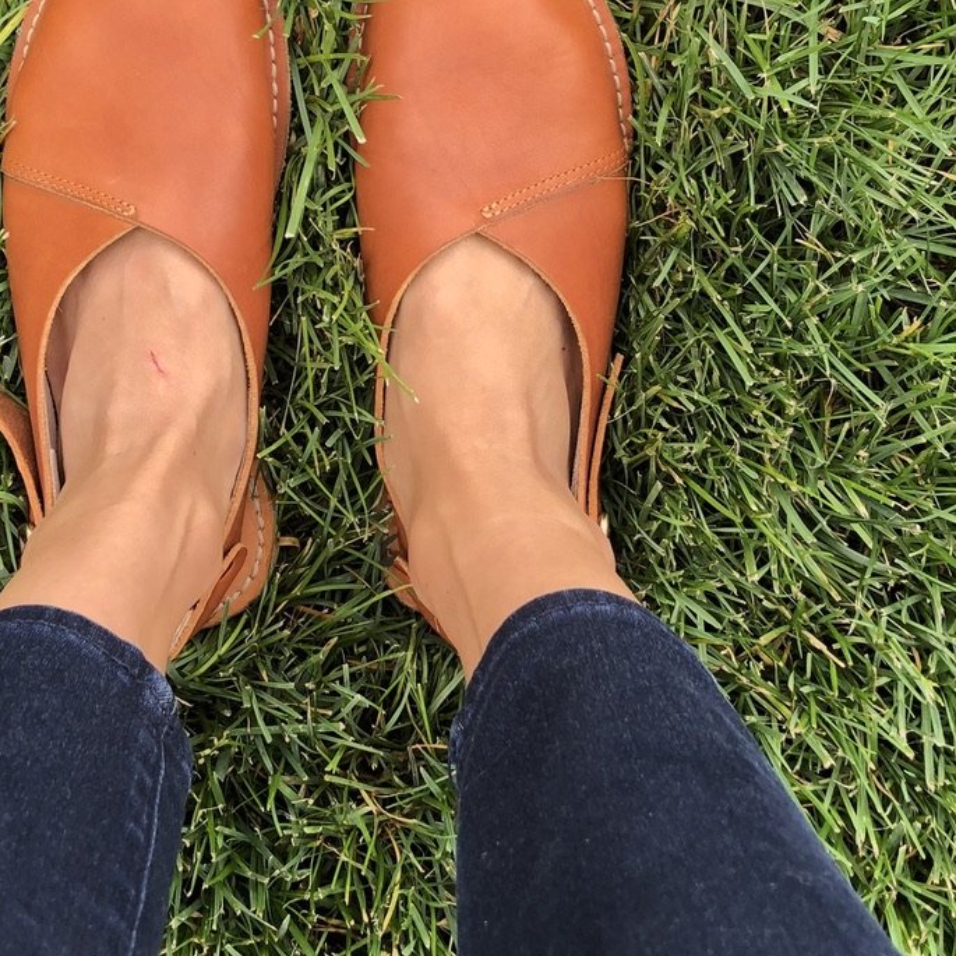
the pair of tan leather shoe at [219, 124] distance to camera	58.2 centimetres
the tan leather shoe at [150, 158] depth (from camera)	58.9 centimetres
